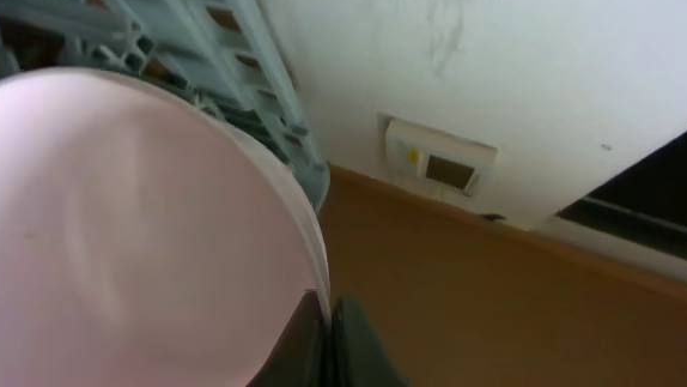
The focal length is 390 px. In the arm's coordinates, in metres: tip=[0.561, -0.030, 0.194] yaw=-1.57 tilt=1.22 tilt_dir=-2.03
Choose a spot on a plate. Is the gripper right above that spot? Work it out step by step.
Plate: at (103, 219)
Going straight down, the gripper lands at: (44, 195)
Error right in the picture ≈ 0.006 m
Error up in the picture ≈ -0.016 m
Picture right, in the arm's axes = (cos(yaw), sin(yaw)) = (cos(-1.57), sin(-1.57)) = (0.001, -1.000)
Picture up, in the arm's axes = (-sin(yaw), cos(yaw)) = (1.000, 0.001)
Move = error right * picture right + error up * picture up = 0.006 * (0.001, -1.000) + (-0.016) * (1.000, 0.001) = (-0.016, -0.006) m
Target = tip + move = (0.561, -0.030) + (-0.016, -0.006) = (0.545, -0.036) m
Distance to move = sqrt((-0.016)^2 + (-0.006)^2) = 0.017 m
Lined up (within 0.02 m)? 0.017 < 0.02, so yes
